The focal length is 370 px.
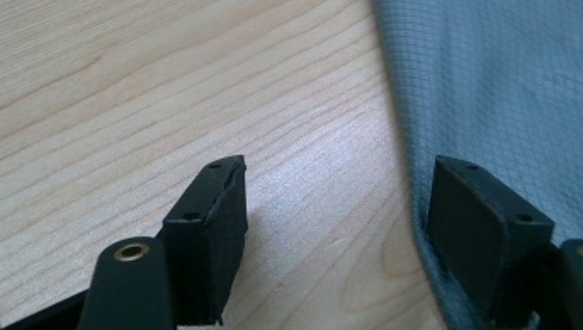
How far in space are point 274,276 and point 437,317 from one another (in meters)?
0.044

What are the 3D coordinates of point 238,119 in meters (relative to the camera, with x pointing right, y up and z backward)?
(-0.018, 0.016, -0.130)

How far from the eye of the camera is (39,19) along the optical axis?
16.1cm

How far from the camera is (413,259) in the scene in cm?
10.3

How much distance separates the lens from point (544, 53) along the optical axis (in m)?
0.140

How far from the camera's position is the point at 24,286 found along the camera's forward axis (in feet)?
0.337

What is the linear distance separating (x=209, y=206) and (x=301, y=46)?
9.6 centimetres

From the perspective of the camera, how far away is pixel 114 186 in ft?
0.387

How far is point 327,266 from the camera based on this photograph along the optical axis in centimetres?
10.3

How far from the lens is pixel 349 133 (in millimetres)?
125

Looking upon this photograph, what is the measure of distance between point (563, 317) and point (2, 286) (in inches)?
5.21

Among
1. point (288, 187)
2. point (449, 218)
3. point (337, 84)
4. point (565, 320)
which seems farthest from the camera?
point (337, 84)

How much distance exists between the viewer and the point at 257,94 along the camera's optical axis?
0.136 meters

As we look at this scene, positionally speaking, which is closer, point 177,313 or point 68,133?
point 177,313

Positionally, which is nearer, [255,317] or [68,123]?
[255,317]

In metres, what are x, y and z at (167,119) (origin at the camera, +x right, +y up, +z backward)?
(-0.043, 0.016, -0.131)

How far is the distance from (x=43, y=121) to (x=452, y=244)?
138 millimetres

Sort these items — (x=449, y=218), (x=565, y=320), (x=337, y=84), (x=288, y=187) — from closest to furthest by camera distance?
(x=565, y=320)
(x=449, y=218)
(x=288, y=187)
(x=337, y=84)

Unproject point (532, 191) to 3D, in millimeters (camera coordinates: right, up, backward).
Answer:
(72, -8, -107)

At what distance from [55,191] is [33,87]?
0.049m

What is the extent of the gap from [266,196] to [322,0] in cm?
9.7

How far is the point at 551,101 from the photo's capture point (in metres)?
0.129

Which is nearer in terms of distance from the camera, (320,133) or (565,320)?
(565,320)
